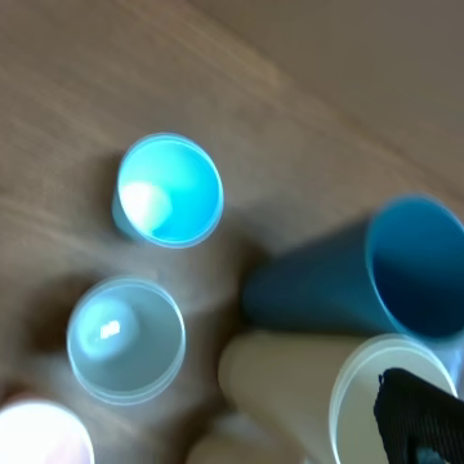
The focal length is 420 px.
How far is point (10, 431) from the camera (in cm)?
24.4
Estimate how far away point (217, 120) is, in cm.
40.9
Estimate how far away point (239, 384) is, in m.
0.326
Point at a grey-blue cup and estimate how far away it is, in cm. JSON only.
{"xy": [386, 277], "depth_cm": 31.6}
